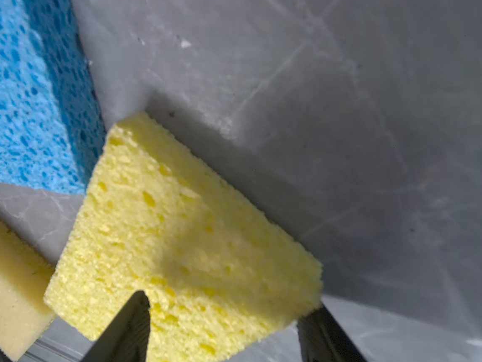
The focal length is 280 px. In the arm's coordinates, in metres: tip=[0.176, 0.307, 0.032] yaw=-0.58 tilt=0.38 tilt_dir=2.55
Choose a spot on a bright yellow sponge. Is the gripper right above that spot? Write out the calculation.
Bright yellow sponge: at (178, 232)
Where the gripper would land: (219, 305)
Offset right in the image ≈ -0.014 m
Offset up in the image ≈ 0.025 m
Image right, in the arm's axes = (cos(yaw), sin(yaw)) = (cos(-0.58), sin(-0.58)) = (0.836, -0.548)
Image up, in the arm's axes = (-sin(yaw), cos(yaw)) = (0.548, 0.836)
Move = offset right · image right + offset up · image up = -0.014 · (0.836, -0.548) + 0.025 · (0.548, 0.836) = (0.002, 0.029) m
New position = tip + move = (0.176, 0.307) + (0.002, 0.029) = (0.178, 0.336) m
Distance to move = √(0.002² + 0.029²) = 0.029 m
Lined up (within 0.02 m)? 0.029 ≥ 0.02, so no
